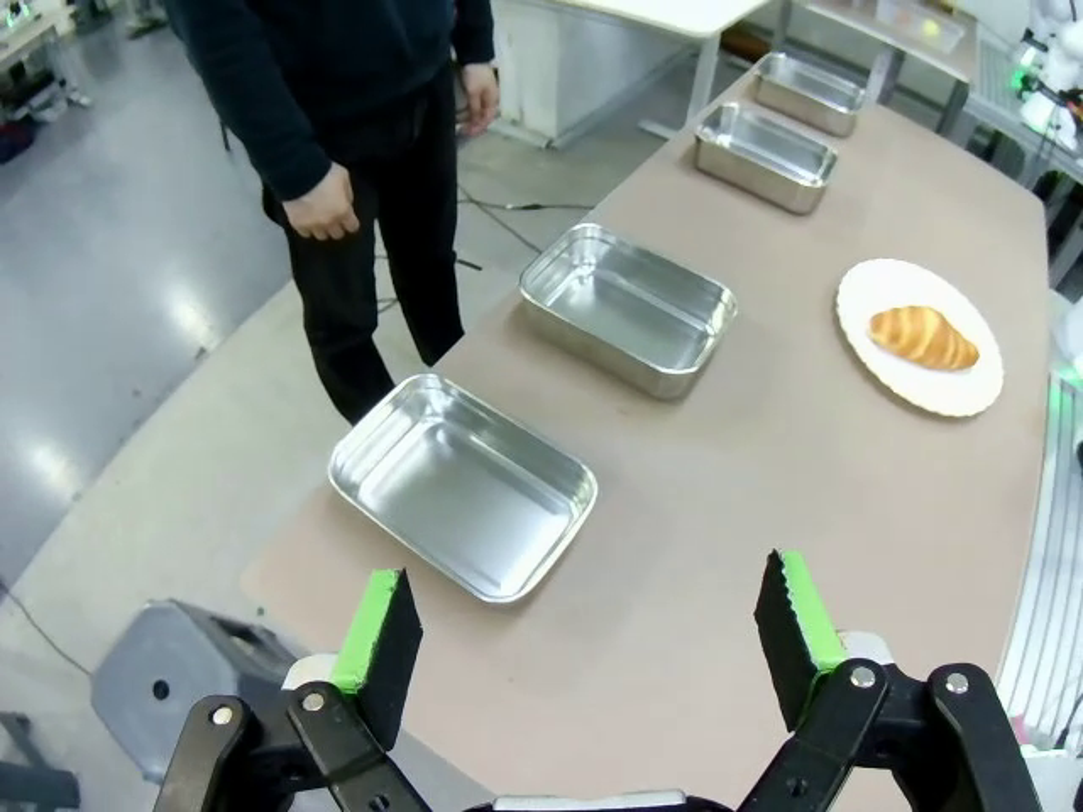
Q1. The croissant — depth? A rough figure will do. Say it as you would aloud.
A1. Fifty-six centimetres

Q2. Looking at this photo, what's the depth of the grey stool seen at (178, 655)? A rough figure will do. Say it as you would aloud.
A2. Eighty-two centimetres

Q3. The container seen at (630, 312), length end to end? A rough figure will do. Say it as you would aloud.
A3. Nineteen centimetres

Q4. Tell me the distance from the viewpoint to the white plate. A rough figure will do. Say it as you would aloud.
A4. Sixty-three centimetres

